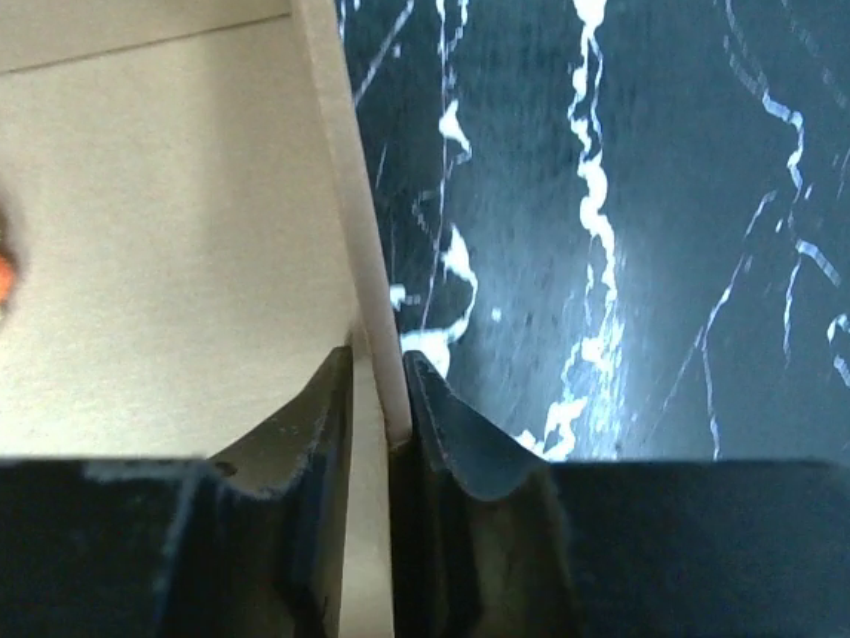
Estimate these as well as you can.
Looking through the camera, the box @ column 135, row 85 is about 13.7 centimeters away.
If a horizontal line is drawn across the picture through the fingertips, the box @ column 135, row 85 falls above it.
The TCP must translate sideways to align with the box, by 5.7 centimeters left.
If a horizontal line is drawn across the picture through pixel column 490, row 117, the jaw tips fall below it.
